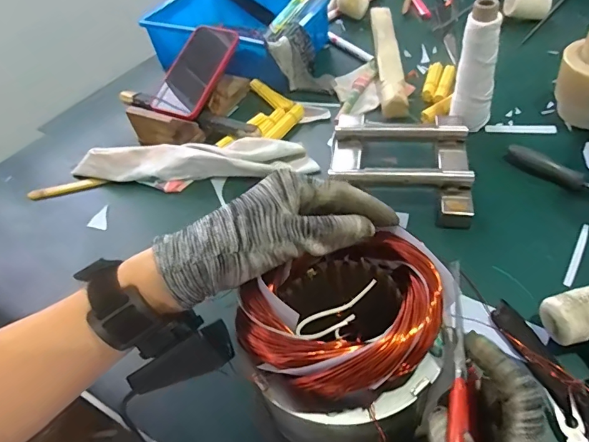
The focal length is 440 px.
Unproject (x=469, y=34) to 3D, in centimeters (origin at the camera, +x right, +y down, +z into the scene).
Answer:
(21.9, -23.3, 54.5)

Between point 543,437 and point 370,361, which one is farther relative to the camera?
point 543,437

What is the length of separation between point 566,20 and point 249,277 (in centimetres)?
86.0

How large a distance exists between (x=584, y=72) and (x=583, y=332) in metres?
0.36

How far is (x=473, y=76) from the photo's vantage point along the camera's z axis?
57.7cm

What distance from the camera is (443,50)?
2.619ft

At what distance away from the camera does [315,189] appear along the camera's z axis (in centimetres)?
30.0

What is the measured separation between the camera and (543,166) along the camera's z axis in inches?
21.35

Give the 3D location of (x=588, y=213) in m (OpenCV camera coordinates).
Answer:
(0.353, -0.010, 0.498)

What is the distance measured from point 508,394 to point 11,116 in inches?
61.42

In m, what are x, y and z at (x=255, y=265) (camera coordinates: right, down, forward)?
(-0.024, 0.028, 0.279)

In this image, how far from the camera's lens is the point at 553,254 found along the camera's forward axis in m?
0.48

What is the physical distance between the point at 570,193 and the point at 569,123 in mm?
146

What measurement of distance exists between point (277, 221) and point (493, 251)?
13.01 inches

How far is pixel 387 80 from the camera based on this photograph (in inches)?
27.09

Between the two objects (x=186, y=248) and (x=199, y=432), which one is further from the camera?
(x=199, y=432)

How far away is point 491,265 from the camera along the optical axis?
48.8cm

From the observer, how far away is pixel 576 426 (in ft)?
1.12

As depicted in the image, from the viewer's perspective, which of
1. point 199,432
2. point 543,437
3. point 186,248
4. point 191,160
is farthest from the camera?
point 191,160

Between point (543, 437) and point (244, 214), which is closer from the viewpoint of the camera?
point (244, 214)

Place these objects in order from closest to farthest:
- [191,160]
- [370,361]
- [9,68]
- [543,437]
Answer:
[370,361], [543,437], [191,160], [9,68]

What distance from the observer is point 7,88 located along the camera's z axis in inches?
51.26

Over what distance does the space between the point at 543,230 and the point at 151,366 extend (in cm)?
44.9
